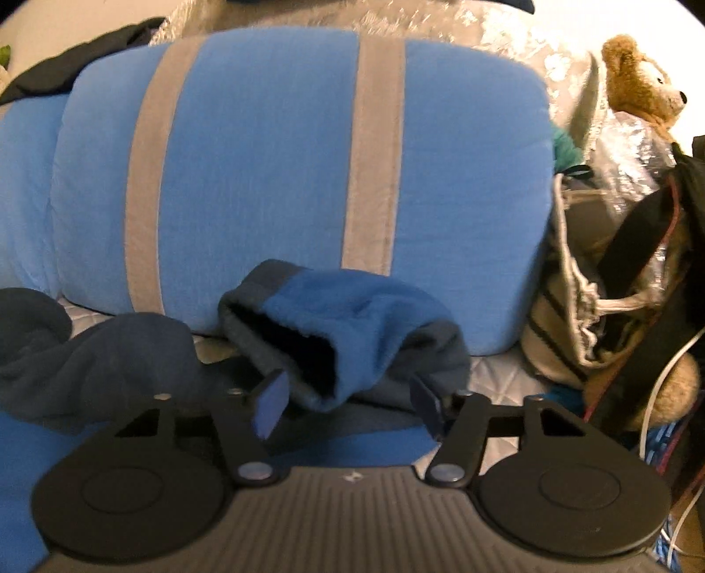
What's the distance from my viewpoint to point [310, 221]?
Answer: 263 millimetres
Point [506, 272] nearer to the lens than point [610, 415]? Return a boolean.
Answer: false
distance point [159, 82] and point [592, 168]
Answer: 456 millimetres
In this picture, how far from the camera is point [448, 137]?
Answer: 249 millimetres
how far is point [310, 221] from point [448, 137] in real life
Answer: 141 millimetres
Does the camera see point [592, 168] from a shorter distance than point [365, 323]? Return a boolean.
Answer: false
